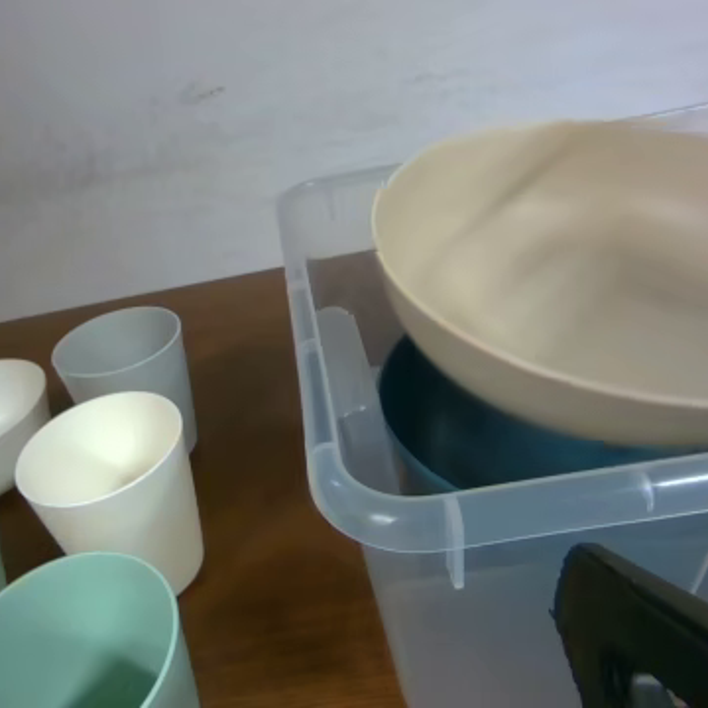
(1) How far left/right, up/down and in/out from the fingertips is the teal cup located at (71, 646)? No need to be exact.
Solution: left by 3 inches, down by 5 inches, forward by 4 inches
